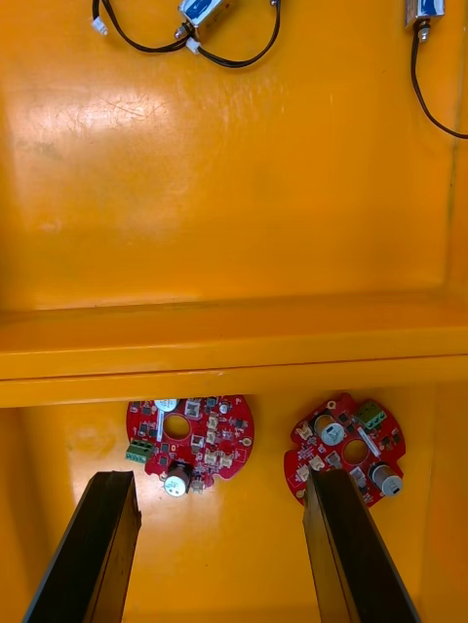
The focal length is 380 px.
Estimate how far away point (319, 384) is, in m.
0.200
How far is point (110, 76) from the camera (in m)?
0.221
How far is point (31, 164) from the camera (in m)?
0.232
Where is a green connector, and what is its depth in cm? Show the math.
Position in the image: (370, 414)
Opposite edges: (363, 405), (378, 424)
Span in the image = sqrt((378 - 363)**2 + (424 - 405)**2) = 24 px
Real span ~ 1.6 cm
Depth = focal length * real span / span in the image = 380 * 1.6 / 24 = 25.3 cm
